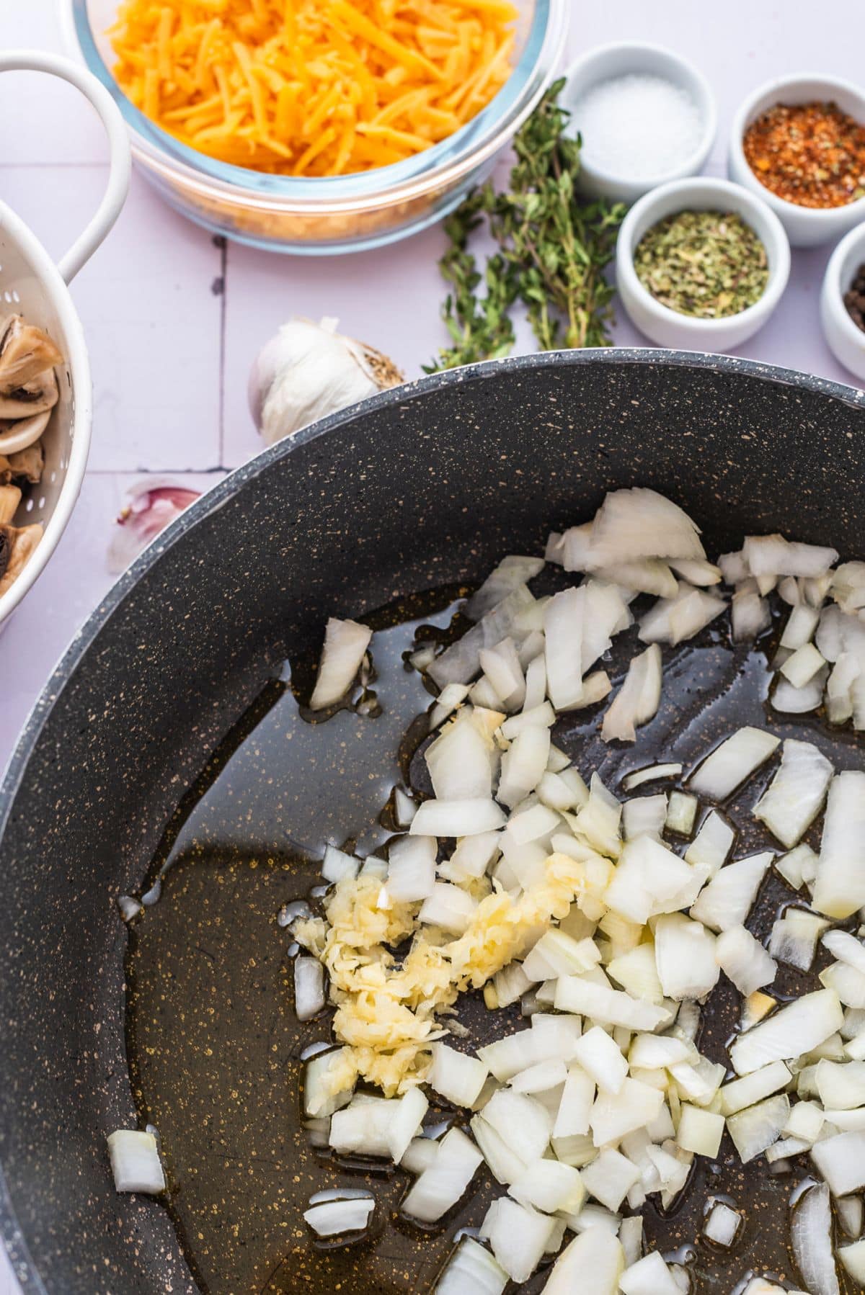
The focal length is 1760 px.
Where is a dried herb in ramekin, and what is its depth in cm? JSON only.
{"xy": [703, 263], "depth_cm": 67.9}
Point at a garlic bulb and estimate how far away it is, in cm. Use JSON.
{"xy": [313, 376], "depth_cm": 64.8}
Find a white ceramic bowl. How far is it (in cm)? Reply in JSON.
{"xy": [686, 324], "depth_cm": 66.5}
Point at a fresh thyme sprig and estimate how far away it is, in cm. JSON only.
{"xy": [530, 251], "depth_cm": 67.8}
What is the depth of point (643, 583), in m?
0.658
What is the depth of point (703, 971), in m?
0.624
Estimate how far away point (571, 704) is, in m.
0.650
